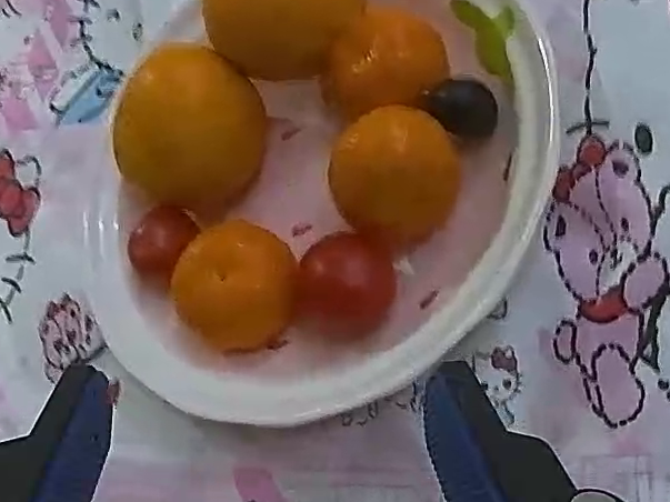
the red tomato at (347,280) width, estimated (meters):
0.032
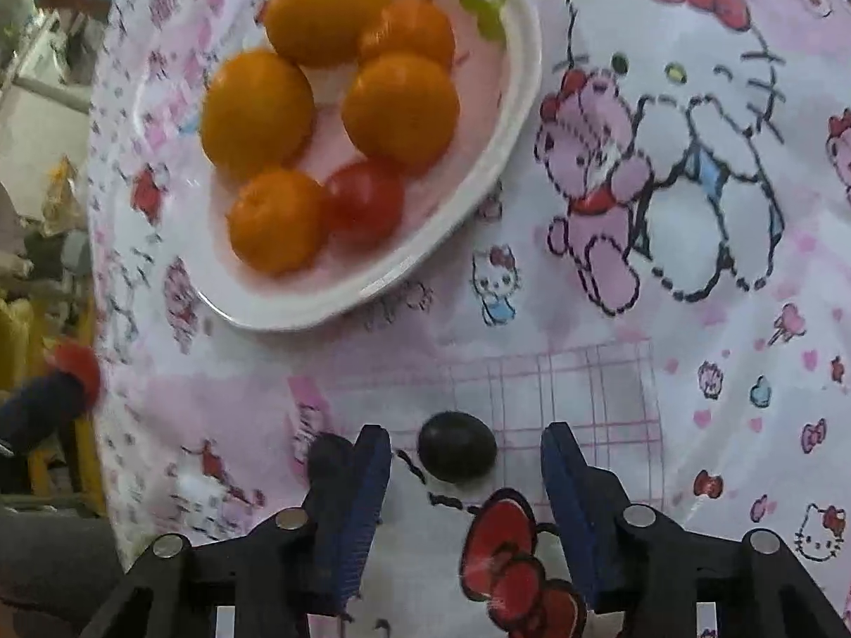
the dark round fruit at (457,447) width, estimated (meters):
0.025
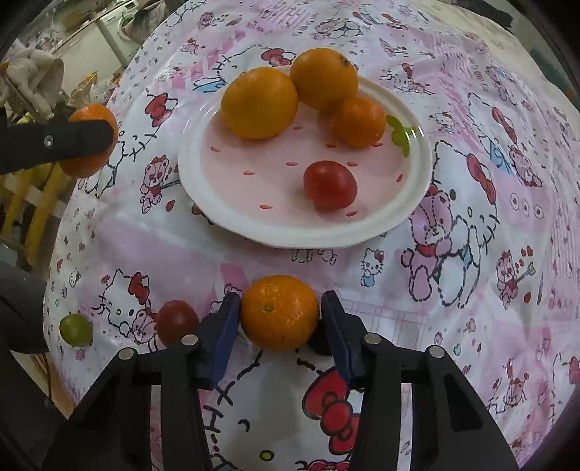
the smaller orange at (278,313) width, estimated (meters):
0.040
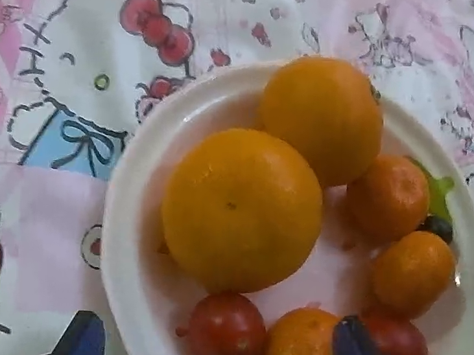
the tangerine at (241,206) width, estimated (meters):
0.062
